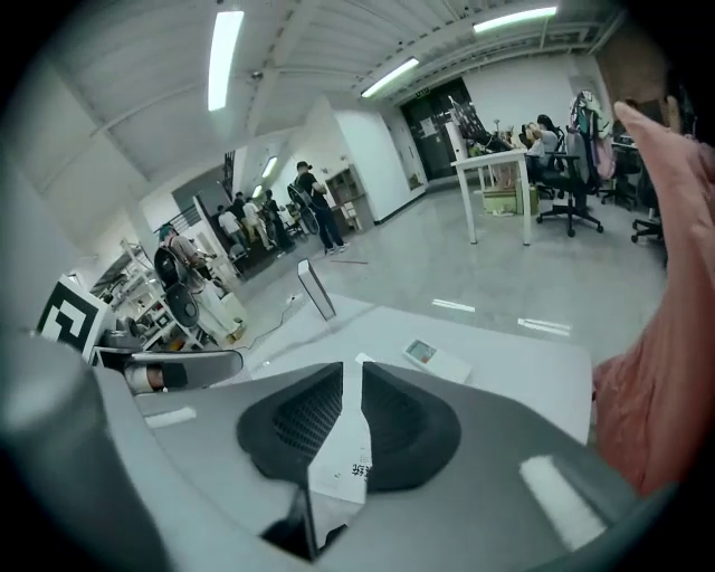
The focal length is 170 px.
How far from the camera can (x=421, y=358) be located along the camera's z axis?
34.4 centimetres

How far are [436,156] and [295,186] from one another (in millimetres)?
3792

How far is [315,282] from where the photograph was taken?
57.6cm

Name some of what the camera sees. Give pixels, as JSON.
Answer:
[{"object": "book", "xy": [345, 448]}]

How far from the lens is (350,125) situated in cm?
252.8

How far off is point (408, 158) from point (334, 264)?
3.655 m

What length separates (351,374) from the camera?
40.8 centimetres

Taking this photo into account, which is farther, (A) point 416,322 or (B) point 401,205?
(B) point 401,205

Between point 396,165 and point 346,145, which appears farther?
point 396,165

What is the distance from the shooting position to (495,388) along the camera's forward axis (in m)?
0.232

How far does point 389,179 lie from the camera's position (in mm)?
3296

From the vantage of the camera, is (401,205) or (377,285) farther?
(401,205)

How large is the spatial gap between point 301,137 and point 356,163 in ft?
5.336

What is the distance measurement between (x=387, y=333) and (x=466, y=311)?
0.747m

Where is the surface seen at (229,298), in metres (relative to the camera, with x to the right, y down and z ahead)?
(-1.769, 0.274, 2.101)

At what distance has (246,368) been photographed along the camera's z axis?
0.584m

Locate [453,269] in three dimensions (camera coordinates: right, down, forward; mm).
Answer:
(818, -82, 1272)

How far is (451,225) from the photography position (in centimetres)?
193.1
